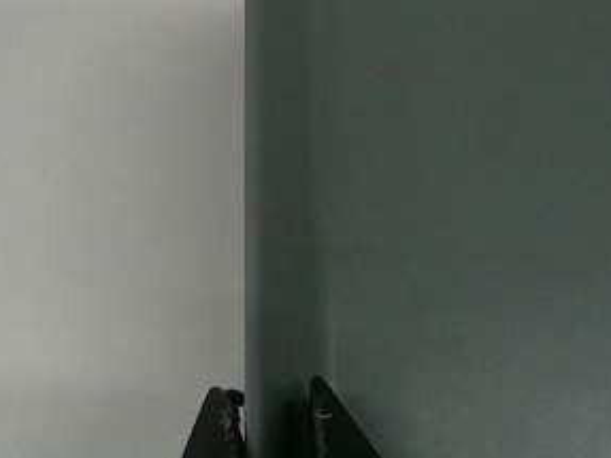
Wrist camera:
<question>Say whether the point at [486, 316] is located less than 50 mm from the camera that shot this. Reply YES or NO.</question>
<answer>NO.</answer>
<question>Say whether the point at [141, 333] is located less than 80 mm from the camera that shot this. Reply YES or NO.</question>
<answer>NO.</answer>
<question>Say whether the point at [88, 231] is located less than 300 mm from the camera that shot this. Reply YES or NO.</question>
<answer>YES.</answer>
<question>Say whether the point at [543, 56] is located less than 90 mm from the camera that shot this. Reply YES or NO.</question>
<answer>NO.</answer>
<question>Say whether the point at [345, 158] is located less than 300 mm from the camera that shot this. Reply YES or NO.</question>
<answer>YES.</answer>
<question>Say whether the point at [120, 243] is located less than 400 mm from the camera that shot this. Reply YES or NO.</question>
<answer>YES.</answer>
